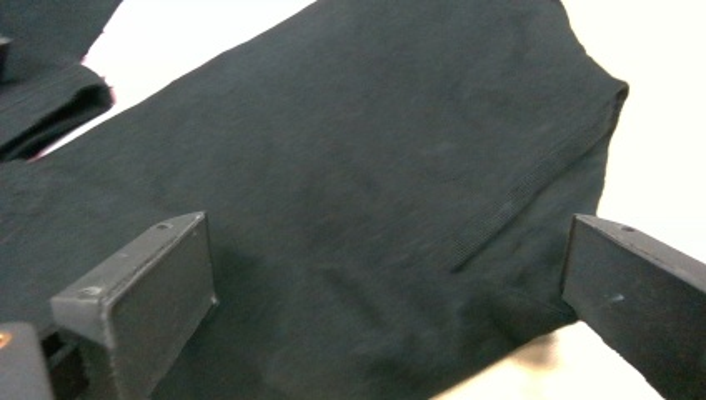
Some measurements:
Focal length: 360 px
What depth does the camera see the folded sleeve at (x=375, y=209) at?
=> about 0.11 meters
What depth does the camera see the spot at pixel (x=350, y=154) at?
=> about 0.13 meters
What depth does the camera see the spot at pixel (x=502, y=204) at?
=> about 0.11 meters
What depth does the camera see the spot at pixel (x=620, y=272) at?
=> about 0.07 meters
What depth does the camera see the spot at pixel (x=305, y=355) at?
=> about 0.08 meters
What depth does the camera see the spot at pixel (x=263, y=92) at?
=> about 0.14 meters
